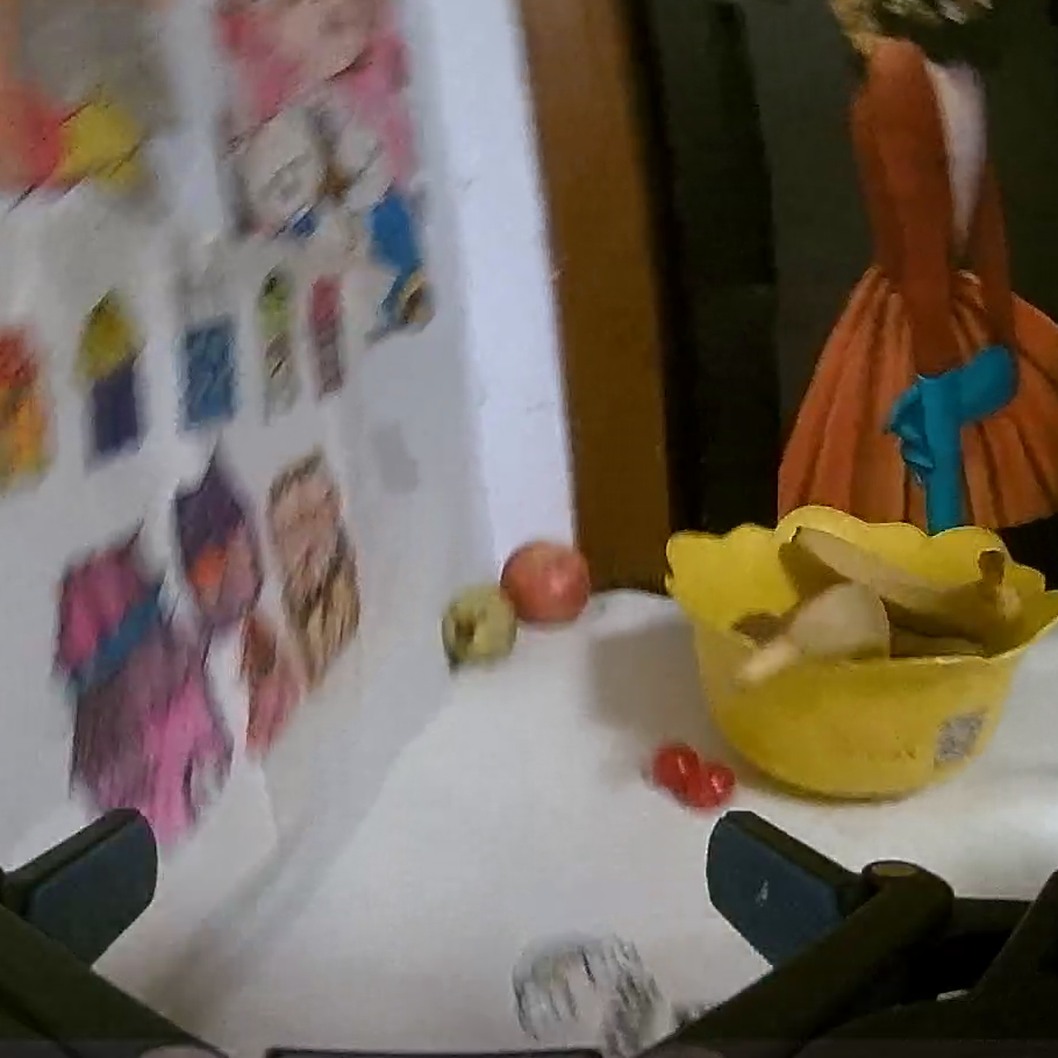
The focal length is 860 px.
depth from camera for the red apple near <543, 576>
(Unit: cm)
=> 63.6 cm.
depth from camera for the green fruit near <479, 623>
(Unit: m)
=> 0.586 m.
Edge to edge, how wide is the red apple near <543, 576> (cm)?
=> 6.6 cm.
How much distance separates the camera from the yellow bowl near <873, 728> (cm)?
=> 34.5 cm.
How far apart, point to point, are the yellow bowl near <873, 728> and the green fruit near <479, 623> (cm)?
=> 29.4 cm.
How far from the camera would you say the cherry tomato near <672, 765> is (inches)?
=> 16.7 in.
